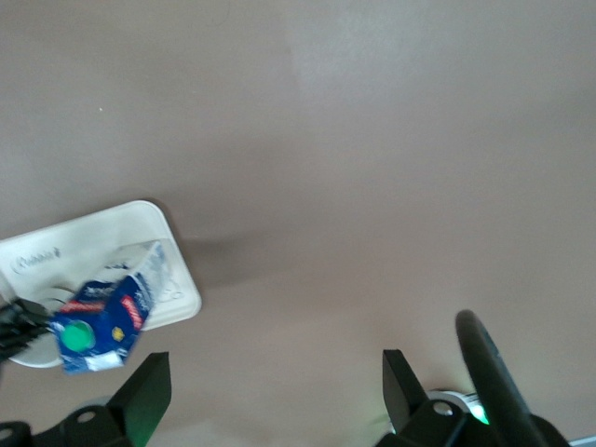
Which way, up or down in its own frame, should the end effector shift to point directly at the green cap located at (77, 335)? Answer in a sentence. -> In the gripper's frame, pointing straight at the green cap located at (77, 335) requires the gripper to move down.
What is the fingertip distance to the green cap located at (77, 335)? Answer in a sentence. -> The straight-line distance between the gripper tips and the green cap located at (77, 335) is 338 mm.
